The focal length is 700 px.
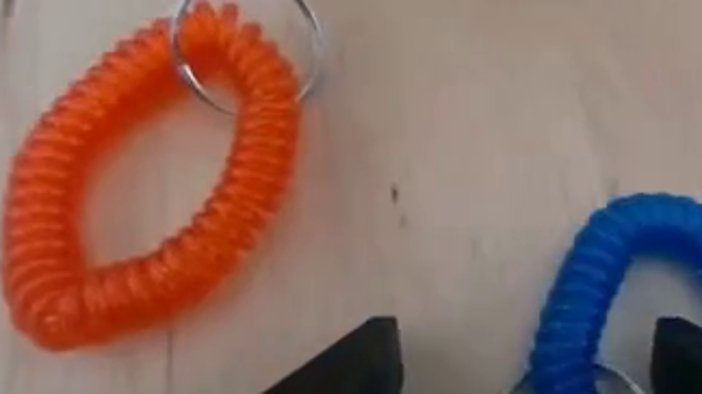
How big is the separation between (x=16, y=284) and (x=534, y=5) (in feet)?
0.315

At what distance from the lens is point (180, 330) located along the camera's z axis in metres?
0.112

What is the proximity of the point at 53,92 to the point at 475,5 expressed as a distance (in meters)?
0.073

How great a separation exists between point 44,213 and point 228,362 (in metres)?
0.036

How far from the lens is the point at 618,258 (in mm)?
106

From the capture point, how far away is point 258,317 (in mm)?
112

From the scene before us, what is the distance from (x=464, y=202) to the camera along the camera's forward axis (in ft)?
0.380

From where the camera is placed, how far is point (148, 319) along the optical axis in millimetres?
109

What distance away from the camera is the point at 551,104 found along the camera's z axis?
0.120 meters

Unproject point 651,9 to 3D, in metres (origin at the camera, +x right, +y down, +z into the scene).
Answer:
(0.056, -0.035, 0.126)

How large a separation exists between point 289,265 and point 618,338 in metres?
0.054

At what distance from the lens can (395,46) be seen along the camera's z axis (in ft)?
0.413

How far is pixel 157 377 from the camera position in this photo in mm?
110

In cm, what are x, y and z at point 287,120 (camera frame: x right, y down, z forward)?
(-1.0, -1.2, 11.7)

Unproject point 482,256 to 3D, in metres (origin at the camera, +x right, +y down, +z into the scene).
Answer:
(0.021, 0.010, 0.113)

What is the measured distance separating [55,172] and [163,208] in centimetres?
1.7

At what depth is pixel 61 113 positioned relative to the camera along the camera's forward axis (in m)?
0.121
